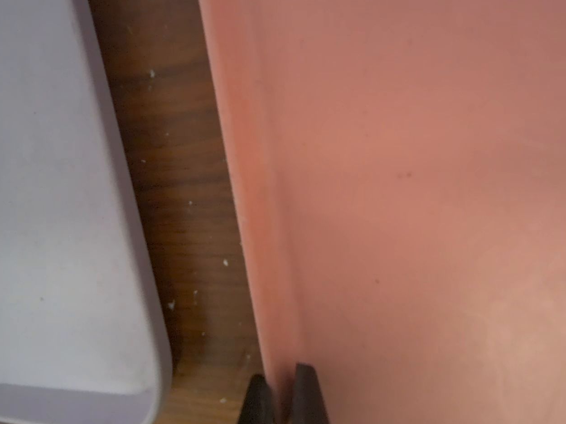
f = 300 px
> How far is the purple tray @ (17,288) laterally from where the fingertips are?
11.3 cm left
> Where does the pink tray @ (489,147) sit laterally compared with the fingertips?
5.2 cm right
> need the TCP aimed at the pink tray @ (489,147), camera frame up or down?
Up
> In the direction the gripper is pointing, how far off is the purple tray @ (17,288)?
4.4 cm
